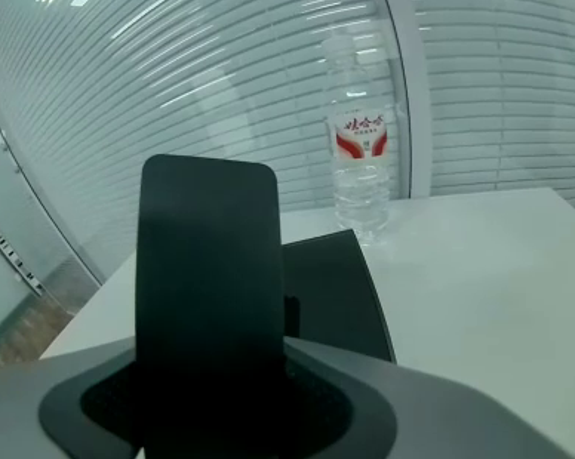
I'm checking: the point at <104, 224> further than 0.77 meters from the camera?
nope
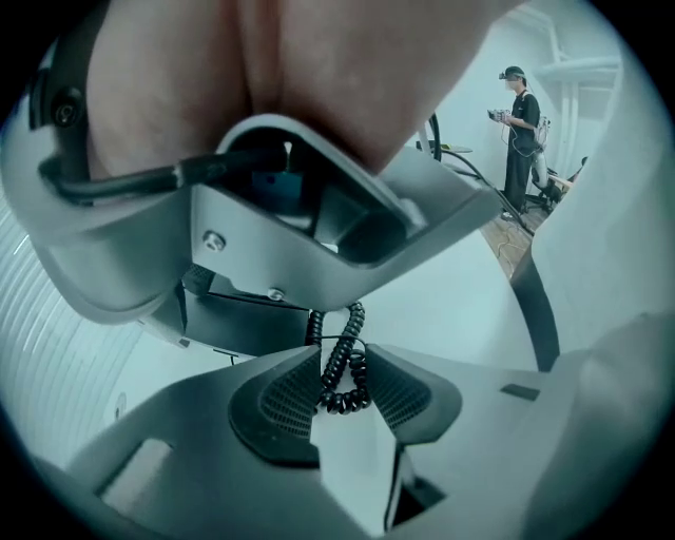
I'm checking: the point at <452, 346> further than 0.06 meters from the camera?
yep
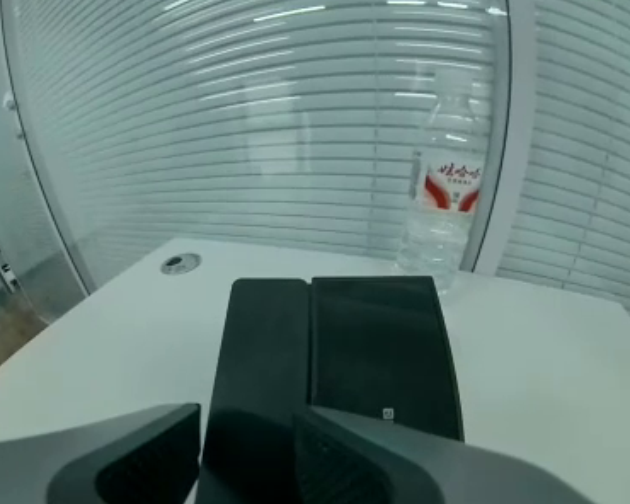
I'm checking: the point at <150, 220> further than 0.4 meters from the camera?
yep
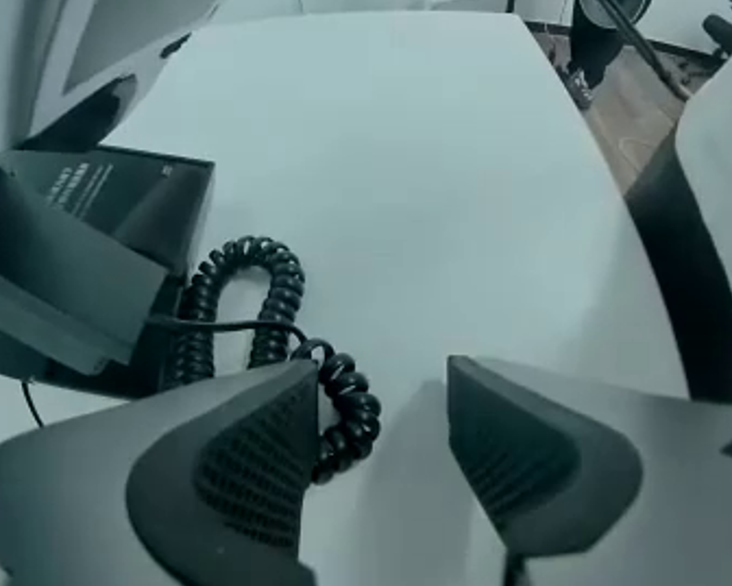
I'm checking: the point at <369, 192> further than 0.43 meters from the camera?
nope
